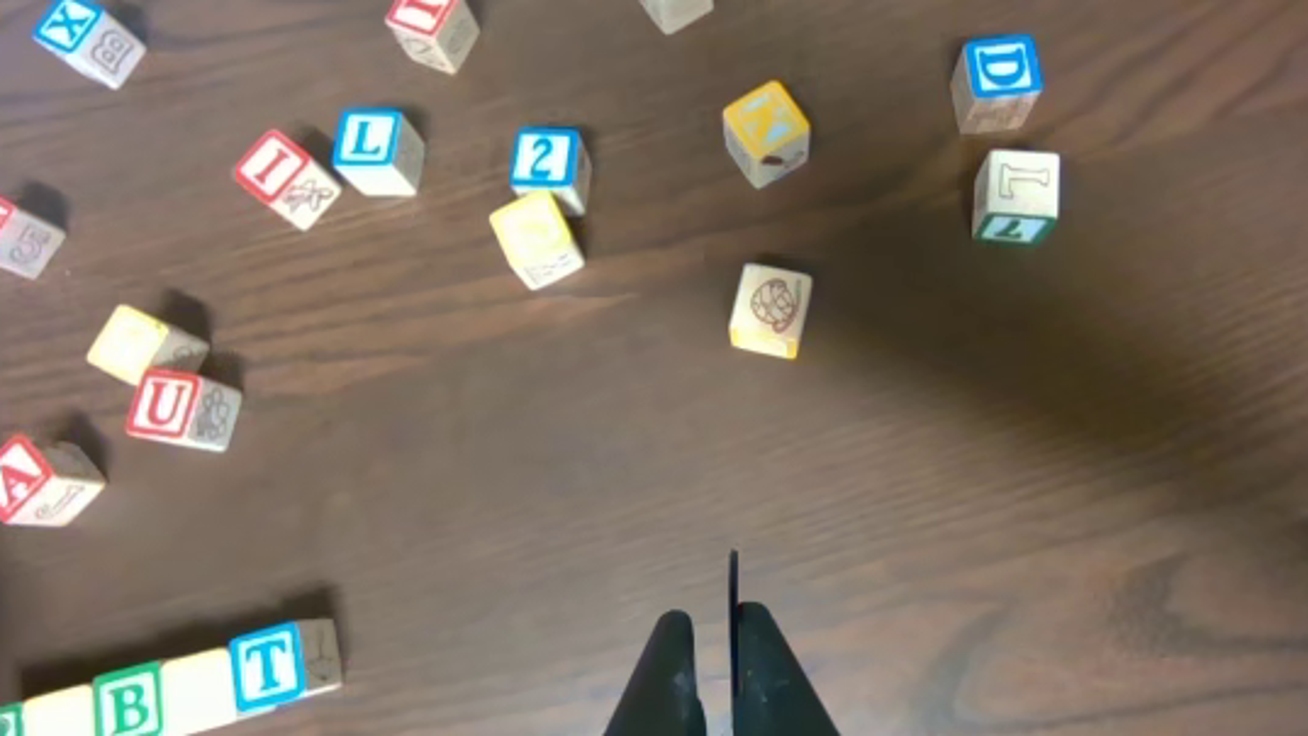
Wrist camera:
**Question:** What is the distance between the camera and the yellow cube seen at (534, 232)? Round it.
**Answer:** It's about 35 centimeters away.

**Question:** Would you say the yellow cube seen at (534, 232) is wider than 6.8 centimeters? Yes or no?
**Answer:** no

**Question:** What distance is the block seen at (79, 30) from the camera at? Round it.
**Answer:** That's 40 centimeters.

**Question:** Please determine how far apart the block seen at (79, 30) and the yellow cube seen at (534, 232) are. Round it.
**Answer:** Roughly 28 centimeters.

